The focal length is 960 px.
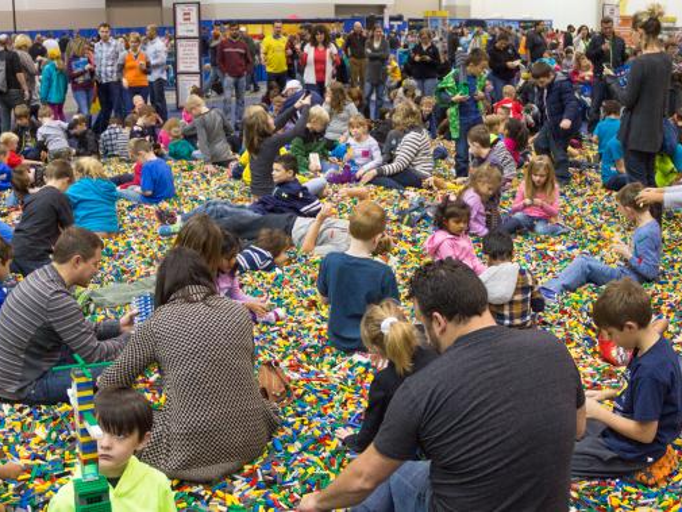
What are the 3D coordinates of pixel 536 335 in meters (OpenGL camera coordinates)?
(0.68, -0.28, -3.30)

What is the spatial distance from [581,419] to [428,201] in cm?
666

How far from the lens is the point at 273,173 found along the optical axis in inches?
384

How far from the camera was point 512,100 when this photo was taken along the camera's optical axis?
1372 centimetres

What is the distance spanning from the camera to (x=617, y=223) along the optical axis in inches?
384

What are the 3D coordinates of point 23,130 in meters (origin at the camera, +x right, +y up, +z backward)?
(-4.57, 1.81, -13.95)

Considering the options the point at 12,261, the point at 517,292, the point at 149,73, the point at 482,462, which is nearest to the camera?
the point at 482,462

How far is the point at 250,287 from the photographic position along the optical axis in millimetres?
7864

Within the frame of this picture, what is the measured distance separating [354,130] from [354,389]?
631 cm

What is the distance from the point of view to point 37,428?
5486mm

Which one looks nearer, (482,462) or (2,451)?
(482,462)

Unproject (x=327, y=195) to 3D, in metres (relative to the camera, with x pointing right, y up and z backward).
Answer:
(-0.15, 0.69, -10.97)

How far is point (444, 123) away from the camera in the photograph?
1489 centimetres

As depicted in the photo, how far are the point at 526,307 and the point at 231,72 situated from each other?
13.2m

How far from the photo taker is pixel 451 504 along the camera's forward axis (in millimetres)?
3276

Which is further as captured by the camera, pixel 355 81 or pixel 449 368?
pixel 355 81

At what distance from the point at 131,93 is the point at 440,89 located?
6.35 m

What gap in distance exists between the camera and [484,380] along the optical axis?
313 centimetres

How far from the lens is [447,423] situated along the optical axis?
314 cm

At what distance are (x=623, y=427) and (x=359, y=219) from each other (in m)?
2.19

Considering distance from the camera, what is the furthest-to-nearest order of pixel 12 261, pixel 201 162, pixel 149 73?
pixel 149 73 → pixel 201 162 → pixel 12 261

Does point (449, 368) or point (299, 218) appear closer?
point (449, 368)

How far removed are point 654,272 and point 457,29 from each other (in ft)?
71.8
